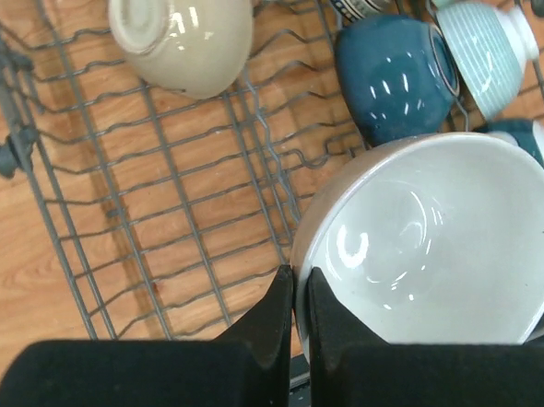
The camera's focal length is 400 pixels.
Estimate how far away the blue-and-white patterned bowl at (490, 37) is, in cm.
34.1
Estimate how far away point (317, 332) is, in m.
0.085
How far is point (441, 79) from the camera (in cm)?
30.5
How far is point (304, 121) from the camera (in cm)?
39.9
